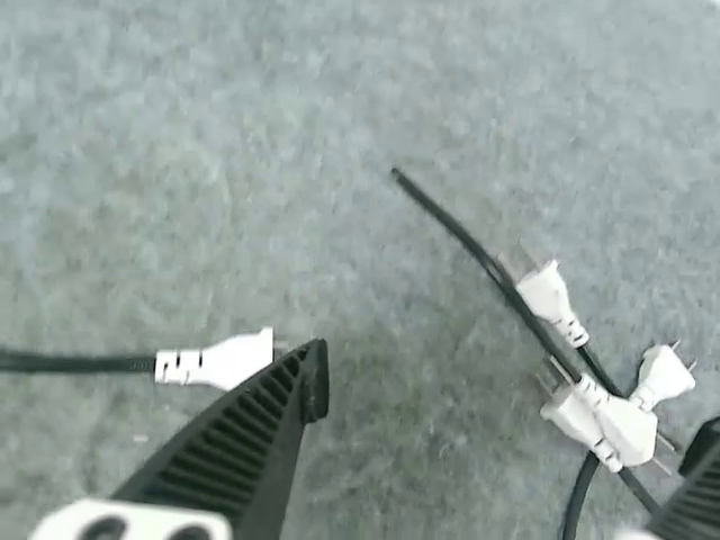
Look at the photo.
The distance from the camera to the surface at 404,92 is 25.0 centimeters.
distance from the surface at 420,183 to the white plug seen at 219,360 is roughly 11.9 centimeters
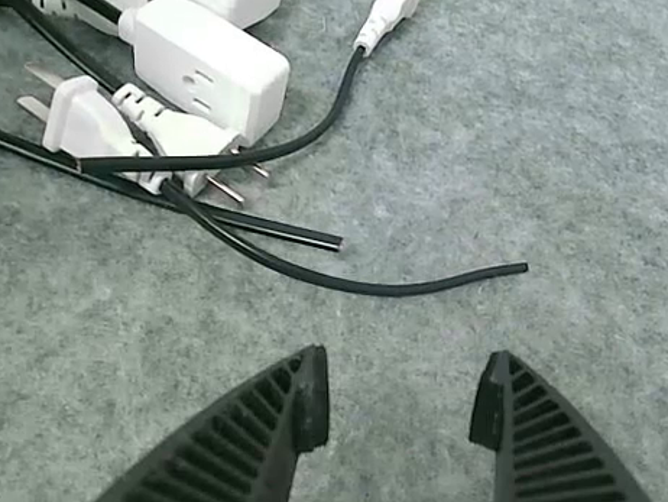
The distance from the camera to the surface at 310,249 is 20.3 centimeters.
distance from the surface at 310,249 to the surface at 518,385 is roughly 9.6 centimeters
